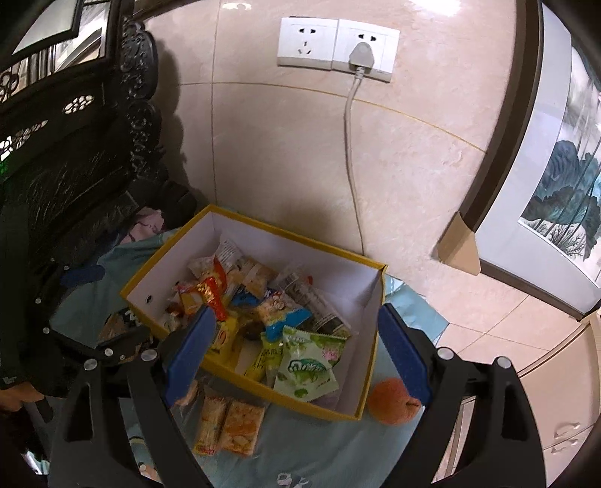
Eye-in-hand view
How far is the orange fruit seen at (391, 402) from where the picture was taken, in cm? 23.1
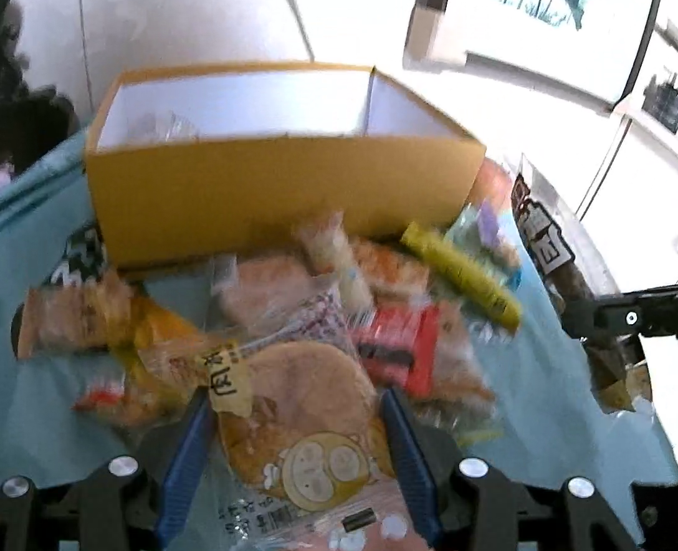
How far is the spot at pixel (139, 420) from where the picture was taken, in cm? 18.7
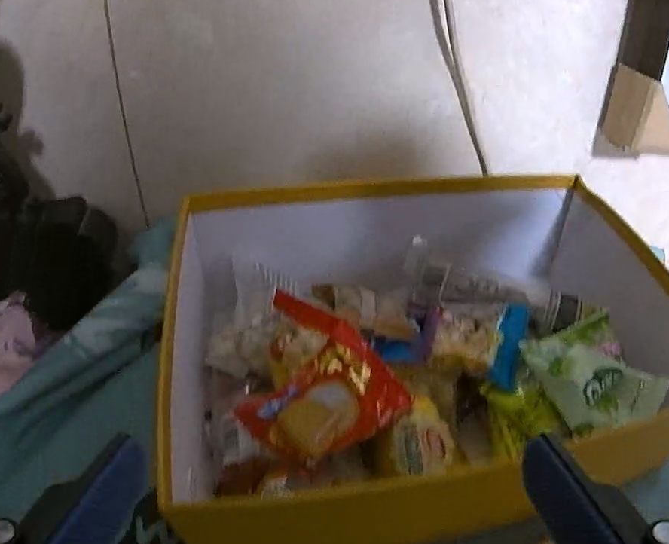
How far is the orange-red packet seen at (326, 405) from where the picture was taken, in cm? 23.8
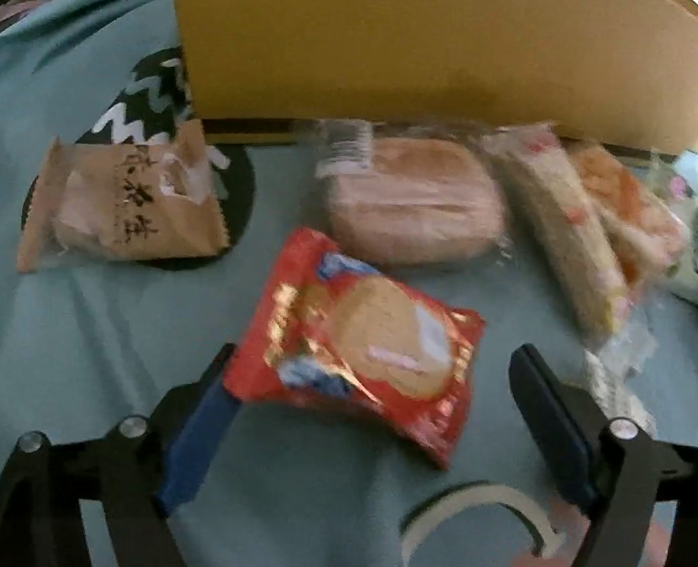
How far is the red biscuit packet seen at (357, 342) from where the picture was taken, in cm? 11.1
